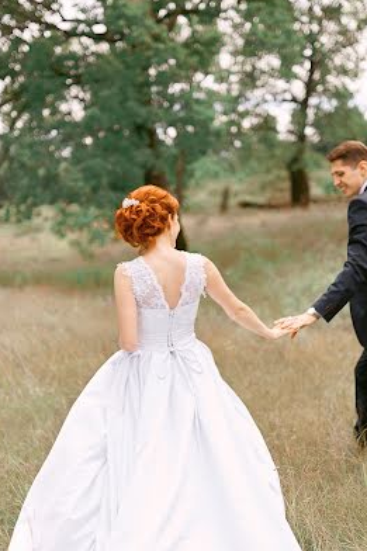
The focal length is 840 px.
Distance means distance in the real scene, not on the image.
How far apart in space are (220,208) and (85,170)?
49.1 ft

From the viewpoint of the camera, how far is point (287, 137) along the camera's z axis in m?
26.0

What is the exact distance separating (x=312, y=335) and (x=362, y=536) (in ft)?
17.9

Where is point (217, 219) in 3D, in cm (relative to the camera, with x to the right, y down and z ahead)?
(110, -180, 2744)

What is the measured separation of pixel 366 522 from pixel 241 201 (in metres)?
27.9

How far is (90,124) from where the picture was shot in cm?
1628

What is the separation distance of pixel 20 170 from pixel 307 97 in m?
11.3

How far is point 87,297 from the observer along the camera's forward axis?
15.3m

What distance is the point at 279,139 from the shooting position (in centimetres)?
2523

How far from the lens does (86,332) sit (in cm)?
1071

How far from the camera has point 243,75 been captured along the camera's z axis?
2403cm

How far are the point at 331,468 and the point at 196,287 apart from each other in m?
2.10

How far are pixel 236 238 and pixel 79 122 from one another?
5905 mm

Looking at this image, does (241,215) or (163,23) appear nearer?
(163,23)

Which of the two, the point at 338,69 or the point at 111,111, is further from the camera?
the point at 338,69

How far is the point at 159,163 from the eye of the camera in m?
16.7

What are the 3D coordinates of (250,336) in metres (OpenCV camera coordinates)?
(0.81, 0.73, 10.10)

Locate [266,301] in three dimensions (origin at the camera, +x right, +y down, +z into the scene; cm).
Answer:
(128, 40, 1302)

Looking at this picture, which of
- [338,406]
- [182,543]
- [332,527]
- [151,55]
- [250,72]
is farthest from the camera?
[250,72]

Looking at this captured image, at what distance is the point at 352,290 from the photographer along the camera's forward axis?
5058 mm

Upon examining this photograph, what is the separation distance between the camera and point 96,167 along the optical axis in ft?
53.8

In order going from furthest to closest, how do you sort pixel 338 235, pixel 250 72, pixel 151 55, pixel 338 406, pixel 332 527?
pixel 250 72 → pixel 338 235 → pixel 151 55 → pixel 338 406 → pixel 332 527

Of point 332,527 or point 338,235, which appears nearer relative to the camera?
point 332,527
